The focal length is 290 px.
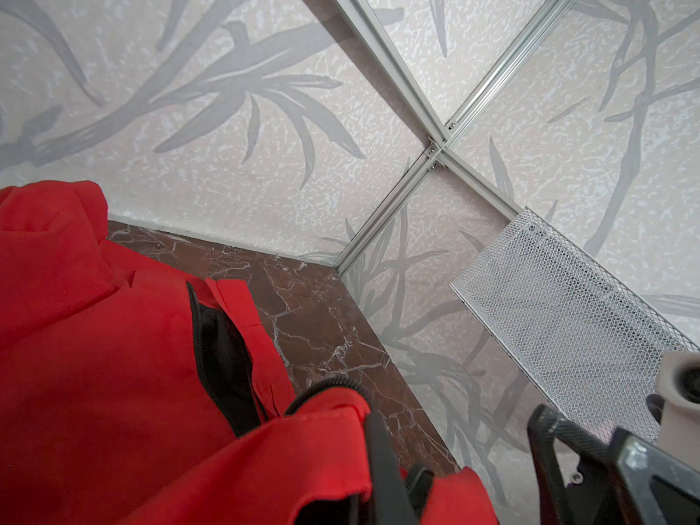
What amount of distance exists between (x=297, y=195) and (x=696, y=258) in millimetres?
663

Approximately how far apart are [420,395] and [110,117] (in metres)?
0.682

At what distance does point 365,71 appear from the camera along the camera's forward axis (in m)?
0.484

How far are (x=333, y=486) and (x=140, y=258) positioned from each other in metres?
0.398

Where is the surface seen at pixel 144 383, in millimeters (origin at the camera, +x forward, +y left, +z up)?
(244, 164, -91)

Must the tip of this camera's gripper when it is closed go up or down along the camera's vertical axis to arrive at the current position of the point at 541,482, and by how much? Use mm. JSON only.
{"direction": "down", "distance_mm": 47}

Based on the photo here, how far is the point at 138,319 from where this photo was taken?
0.267m

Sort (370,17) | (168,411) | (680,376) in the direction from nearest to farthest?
(680,376) → (168,411) → (370,17)

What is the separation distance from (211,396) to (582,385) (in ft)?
1.844

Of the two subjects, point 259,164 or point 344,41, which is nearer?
point 344,41

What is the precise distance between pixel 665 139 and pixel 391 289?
55.7 cm

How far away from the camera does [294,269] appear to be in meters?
0.608

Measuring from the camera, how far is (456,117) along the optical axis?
649 millimetres

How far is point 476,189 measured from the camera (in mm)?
603

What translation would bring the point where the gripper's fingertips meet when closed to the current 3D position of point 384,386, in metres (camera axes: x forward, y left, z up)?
(0.437, -0.060, -0.159)

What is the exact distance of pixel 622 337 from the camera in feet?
1.474

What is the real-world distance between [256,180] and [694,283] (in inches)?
27.94

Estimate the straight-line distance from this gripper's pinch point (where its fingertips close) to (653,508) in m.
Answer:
0.107

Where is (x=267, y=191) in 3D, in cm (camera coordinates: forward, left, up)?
(54.3, 14.9, 12.1)

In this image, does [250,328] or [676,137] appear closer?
[250,328]

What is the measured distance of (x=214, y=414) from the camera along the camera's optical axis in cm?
27.5

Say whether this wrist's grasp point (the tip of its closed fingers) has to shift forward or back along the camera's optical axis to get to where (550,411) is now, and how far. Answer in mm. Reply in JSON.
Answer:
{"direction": "forward", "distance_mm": 47}

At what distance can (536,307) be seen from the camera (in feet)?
1.740

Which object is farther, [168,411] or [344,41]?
[344,41]

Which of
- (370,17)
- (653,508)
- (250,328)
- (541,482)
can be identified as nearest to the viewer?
(653,508)

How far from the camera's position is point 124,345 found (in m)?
0.242

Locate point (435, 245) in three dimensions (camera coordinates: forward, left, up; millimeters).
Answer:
(675, -201, 37)
